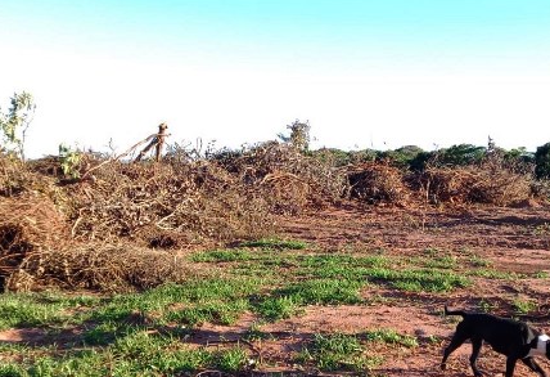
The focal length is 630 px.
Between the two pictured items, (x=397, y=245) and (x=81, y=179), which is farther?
(x=397, y=245)

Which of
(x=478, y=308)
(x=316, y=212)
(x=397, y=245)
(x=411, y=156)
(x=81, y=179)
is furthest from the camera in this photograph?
(x=411, y=156)

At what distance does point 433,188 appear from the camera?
1944cm

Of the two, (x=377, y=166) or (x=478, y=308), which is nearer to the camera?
(x=478, y=308)

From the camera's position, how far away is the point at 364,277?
8.08 metres

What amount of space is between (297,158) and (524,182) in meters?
7.51

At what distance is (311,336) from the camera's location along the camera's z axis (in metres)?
5.58

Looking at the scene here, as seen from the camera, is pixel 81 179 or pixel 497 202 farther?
pixel 497 202

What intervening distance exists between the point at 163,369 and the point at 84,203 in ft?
17.0

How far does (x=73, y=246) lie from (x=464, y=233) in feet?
26.5

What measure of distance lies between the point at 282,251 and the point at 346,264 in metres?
1.72

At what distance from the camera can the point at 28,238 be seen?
788 centimetres

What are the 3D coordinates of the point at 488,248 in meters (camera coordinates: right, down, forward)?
(3.79, 1.07, 10.90)

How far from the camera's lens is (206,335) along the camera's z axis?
227 inches

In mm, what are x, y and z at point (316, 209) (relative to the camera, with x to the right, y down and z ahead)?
(1176, 569, 17463)

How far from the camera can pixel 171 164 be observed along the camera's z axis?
45.6 ft

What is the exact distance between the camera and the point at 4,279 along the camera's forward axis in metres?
7.83

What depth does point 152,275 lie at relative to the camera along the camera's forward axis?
795 centimetres

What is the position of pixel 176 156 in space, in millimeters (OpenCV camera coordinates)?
(-2157, -719, 14139)

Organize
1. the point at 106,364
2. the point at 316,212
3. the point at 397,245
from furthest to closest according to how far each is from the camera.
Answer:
the point at 316,212 → the point at 397,245 → the point at 106,364

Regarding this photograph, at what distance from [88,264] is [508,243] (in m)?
7.51

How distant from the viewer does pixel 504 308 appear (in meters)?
6.50

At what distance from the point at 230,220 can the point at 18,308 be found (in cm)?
558
